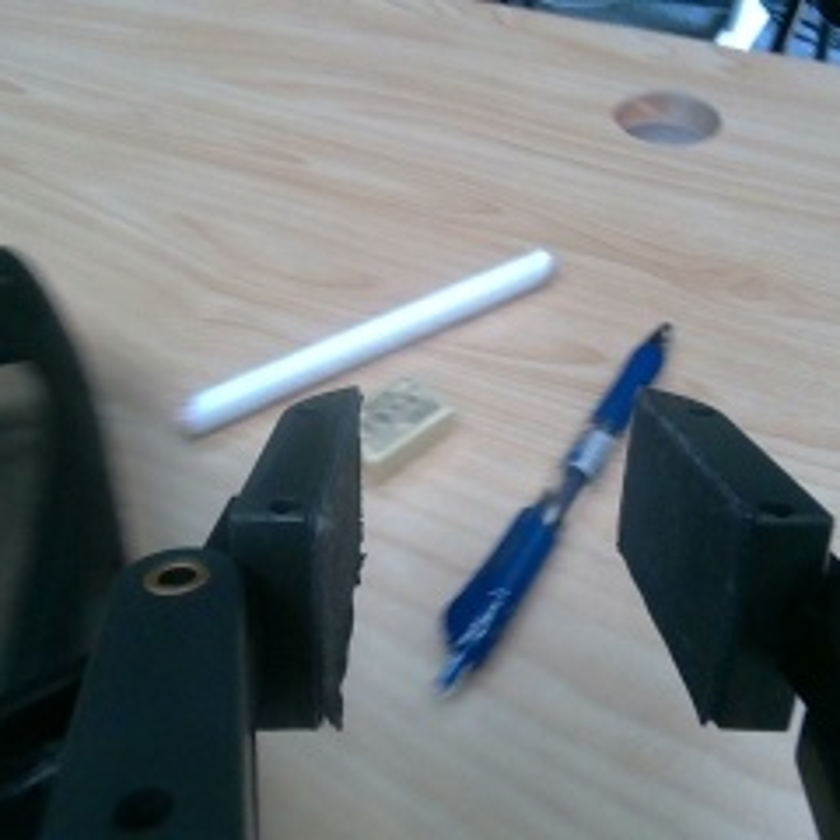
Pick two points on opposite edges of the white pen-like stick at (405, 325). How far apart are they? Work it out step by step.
Physical span ≈ 14.5 cm
Endpoints: (182, 421), (555, 261)
Span in the image = √((555 − 182)² + (421 − 261)²) = 406 px
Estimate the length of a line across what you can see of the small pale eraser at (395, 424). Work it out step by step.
Physical span ≈ 2.2 cm
Endpoints: (375, 397), (417, 453)
Span in the image = √((417 − 375)² + (453 − 397)²) = 70 px
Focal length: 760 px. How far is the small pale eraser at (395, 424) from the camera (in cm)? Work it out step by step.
Distance from the camera = focal length × physical span / span in the image = 760 × 2.2 / 70 = 23.9 cm
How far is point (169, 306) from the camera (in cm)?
29.1
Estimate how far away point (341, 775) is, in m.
0.182
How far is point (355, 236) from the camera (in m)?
0.313
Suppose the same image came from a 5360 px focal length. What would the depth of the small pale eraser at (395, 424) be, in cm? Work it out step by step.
Distance from the camera = focal length × physical span / span in the image = 5360 × 2.2 / 70 = 168.5 cm
